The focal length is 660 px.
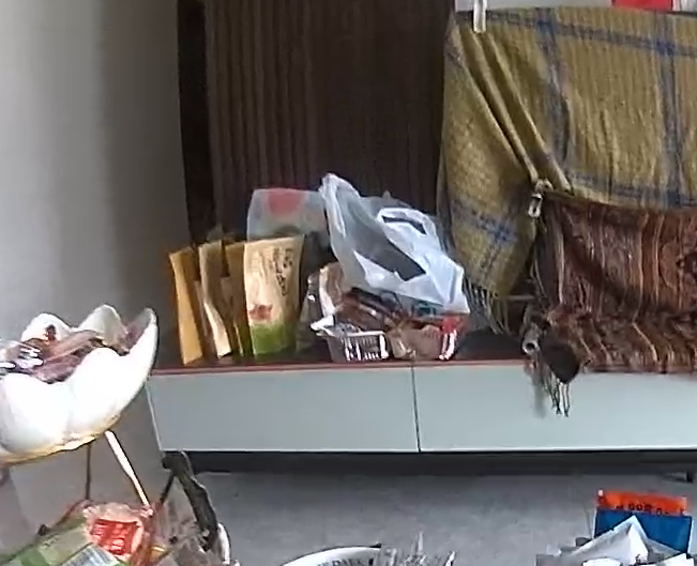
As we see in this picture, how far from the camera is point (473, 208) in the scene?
147.6 cm

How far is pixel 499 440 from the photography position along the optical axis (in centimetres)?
133.8

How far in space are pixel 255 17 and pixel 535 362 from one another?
1192mm

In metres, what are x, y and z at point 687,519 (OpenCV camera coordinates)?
(0.242, 0.164, 0.406)

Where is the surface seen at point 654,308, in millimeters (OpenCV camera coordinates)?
(701, 40, 1417)

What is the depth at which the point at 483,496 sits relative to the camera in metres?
1.46

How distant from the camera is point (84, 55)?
296.0cm

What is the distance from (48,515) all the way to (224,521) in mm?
654

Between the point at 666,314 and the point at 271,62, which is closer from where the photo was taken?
the point at 666,314

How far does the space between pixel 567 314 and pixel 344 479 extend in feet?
2.30

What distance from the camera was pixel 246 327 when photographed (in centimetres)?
152.4

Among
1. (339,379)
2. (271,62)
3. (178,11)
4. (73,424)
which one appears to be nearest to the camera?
(73,424)

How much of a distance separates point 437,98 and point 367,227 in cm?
39.5

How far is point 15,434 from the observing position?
0.38 m

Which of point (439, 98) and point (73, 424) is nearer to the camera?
point (73, 424)

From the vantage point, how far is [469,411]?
1.34m

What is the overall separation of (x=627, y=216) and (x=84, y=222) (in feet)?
8.17

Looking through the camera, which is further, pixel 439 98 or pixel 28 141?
pixel 28 141

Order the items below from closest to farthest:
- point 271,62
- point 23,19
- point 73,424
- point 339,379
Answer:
point 73,424, point 339,379, point 271,62, point 23,19

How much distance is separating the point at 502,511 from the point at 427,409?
11.82 inches

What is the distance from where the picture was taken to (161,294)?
3.63 metres

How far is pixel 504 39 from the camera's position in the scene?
56.06 inches

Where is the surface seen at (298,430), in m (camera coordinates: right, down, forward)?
(-0.116, 0.325, 1.455)
